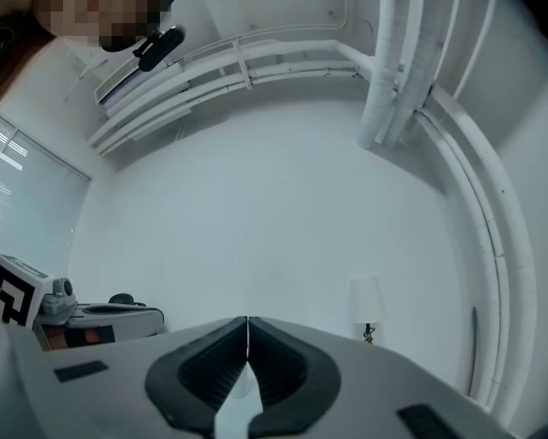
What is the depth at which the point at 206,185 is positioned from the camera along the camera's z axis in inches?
41.91

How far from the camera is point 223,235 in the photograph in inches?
35.28

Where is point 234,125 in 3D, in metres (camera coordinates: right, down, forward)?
(-0.334, -0.845, 1.294)

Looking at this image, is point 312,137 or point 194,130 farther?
point 194,130

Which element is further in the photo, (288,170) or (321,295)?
(288,170)

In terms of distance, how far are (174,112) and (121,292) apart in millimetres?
1653

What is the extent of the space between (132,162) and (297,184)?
197.4cm

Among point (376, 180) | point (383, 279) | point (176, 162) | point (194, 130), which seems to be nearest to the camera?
point (383, 279)

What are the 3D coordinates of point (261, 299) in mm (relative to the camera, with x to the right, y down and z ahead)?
(-56, 400, 733)

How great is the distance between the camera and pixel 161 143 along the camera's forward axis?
143.5 cm

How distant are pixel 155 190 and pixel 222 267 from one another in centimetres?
98.7

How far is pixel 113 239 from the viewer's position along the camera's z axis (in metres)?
1.038

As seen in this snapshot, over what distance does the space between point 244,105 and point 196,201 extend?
1.120m

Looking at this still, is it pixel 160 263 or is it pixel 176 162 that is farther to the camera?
pixel 176 162

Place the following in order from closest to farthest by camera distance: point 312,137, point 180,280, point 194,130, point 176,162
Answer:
point 180,280 < point 312,137 < point 176,162 < point 194,130

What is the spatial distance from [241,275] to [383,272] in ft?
2.409

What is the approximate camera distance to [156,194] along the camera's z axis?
113.3 cm

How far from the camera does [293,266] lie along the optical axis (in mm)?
781

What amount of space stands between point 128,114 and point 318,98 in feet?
5.907

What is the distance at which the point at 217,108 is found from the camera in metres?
1.485

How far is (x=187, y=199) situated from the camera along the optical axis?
1047mm

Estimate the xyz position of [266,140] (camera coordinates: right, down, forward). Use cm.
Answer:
(-4.5, -59.9, 115.2)

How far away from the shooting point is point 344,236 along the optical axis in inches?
31.83
